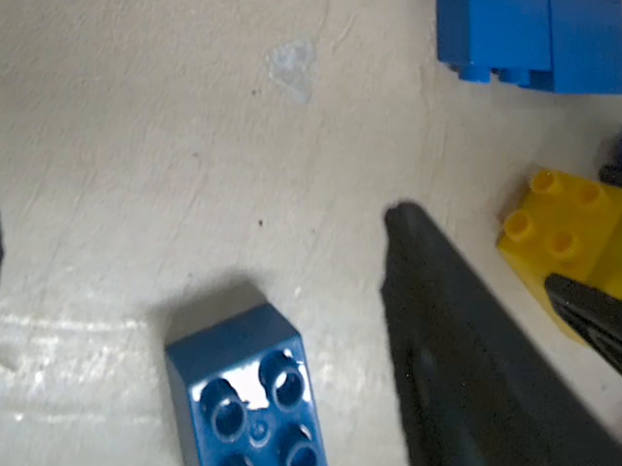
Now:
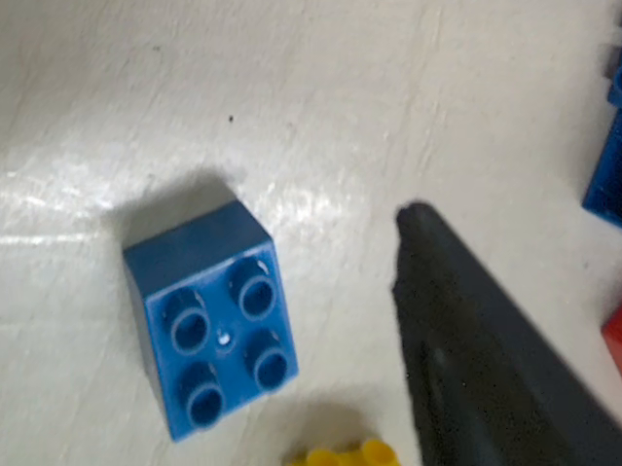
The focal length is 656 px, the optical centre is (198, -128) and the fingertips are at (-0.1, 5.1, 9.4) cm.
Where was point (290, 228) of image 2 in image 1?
[316, 333]
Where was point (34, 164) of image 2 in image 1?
[89, 259]
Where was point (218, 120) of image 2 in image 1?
[249, 223]
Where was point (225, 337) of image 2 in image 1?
[259, 428]
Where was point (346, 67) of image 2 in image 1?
[362, 178]
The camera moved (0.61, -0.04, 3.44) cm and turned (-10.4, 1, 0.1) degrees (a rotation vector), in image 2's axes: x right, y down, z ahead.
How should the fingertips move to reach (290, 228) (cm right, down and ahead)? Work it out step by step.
In image 1: (316, 333)
Lens distortion: small, but non-square pixels can throw off triangulation
Depth by eye ≈ 17.0 cm
Right of the camera ≈ 2.4 cm
Down from the camera ≈ 8.7 cm
From the fingertips = (right, down, depth) − fingertips = (2.4, 8.7, 17.0) − (-0.1, 5.1, 9.4) = (2.5, 3.6, 7.6) cm
Between the fingers? no
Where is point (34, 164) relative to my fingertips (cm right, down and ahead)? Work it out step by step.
In image 1: (89, 259)
Lens distortion: small
Corrected for the turn = (89, 259) rotated by (10.4, -1, -0.1) degrees = (87, 114)
Disparity in x = 87 − 34 = 53 px
Pixels from centre = 87 − 198 = -111 px
Depth = (focal length × move right − pixels from centre × move ahead) ÷ disparity = (656 × 0.61 − (-111) × 3.44) ÷ 53 = (400.16 − (-381.84)) ÷ 53 = 782 ÷ 53 = 14.8 cm
Right of the camera ≈ -3.7 cm
Down from the camera ≈ 6.2 cm
From the fingertips = (right, down, depth) − fingertips = (-3.7, 6.2, 14.8) − (-0.1, 5.1, 9.4) = (-3.6, 1.1, 5.4) cm
Between the fingers? no
